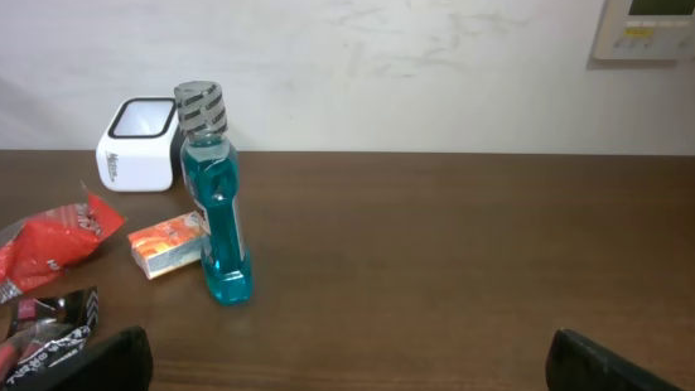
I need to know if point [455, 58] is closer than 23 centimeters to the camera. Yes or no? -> No.
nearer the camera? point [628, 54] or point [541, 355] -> point [541, 355]
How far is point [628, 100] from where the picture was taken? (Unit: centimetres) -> 58.3
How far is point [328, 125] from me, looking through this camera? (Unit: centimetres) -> 61.7
